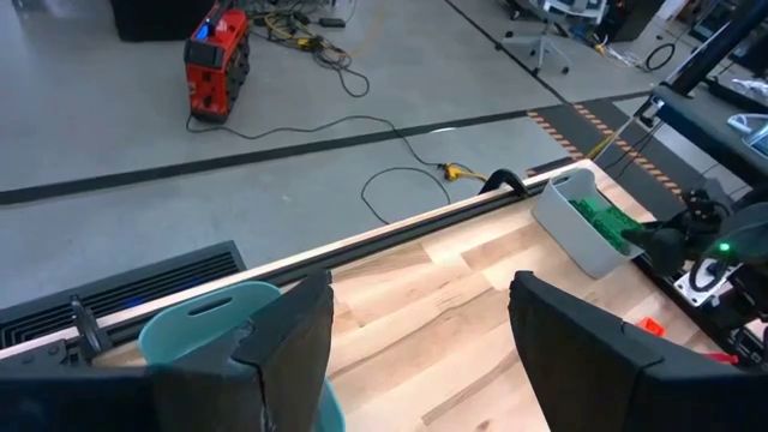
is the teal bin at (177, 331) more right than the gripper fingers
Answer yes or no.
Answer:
no
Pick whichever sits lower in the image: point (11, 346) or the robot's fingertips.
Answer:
point (11, 346)
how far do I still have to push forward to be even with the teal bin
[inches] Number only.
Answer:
9.9
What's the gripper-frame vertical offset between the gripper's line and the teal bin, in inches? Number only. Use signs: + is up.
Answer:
-7.8
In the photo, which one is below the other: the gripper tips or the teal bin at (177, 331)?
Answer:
the teal bin at (177, 331)
